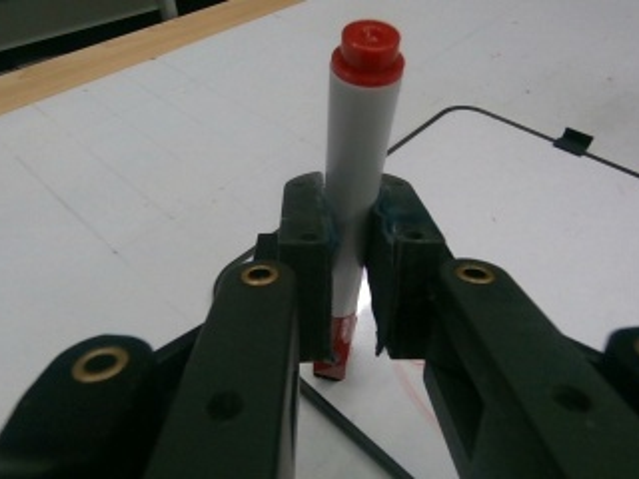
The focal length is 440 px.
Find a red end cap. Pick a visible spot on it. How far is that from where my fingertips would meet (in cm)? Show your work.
Where the fingertips would meet: pixel (340, 221), depth ≈ 10.8 cm
Red end cap: pixel (366, 62), depth ≈ 7.4 cm
Ahead = object depth - fingertip depth = 7.4 - 10.8 = -3.4 cm
Right of the fingertips ≈ 0.3 cm
Down from the fingertips ≈ -2.6 cm
Distance = sqrt(ahead^2 + right^2 + down^2) = sqrt((-3.4)^2 + 0.3^2 + (-2.6)^2) = 4.3 cm
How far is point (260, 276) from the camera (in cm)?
8.0
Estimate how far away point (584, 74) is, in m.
0.315
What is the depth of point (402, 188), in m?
0.106
